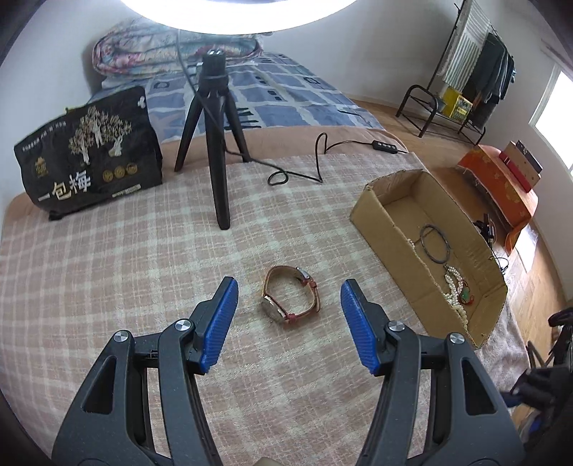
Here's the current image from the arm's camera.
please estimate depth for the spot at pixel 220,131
8.3 inches.
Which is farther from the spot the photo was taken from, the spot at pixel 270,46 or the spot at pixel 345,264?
The spot at pixel 270,46 is further.
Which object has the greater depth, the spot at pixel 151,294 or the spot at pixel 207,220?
The spot at pixel 207,220 is more distant.
